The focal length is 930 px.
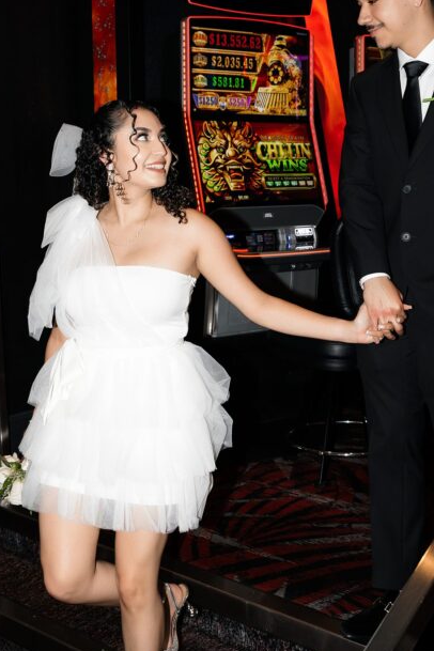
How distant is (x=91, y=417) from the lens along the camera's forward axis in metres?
2.14

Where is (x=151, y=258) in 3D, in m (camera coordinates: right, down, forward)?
(-0.15, -0.16, 2.18)

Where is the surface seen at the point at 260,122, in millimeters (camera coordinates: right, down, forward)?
(200, -938, 4245)

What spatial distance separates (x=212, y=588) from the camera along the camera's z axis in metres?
2.79

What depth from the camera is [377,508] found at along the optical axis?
2.41m

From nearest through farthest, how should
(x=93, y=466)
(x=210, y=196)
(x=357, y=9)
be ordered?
(x=93, y=466), (x=210, y=196), (x=357, y=9)

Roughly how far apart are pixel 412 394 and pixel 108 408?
77 cm

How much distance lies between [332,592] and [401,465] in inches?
24.6

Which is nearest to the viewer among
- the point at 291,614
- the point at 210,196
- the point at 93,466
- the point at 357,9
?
the point at 93,466

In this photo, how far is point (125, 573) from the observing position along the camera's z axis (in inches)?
83.3

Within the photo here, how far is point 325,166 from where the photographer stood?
16.6 ft

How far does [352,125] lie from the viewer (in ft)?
7.97

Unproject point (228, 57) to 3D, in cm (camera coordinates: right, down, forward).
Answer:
(5, -120, 410)

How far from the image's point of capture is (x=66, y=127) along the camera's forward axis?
9.43 ft

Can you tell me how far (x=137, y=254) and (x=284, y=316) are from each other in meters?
0.38

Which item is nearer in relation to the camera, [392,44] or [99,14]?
[392,44]

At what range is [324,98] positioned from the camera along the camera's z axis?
5.35m

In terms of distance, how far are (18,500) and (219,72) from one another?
2.32 metres

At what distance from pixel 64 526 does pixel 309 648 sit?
0.81 metres

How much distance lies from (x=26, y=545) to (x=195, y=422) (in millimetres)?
1492

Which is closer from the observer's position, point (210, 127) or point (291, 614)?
point (291, 614)

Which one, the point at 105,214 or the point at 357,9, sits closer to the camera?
the point at 105,214

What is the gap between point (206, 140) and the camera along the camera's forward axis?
13.3ft
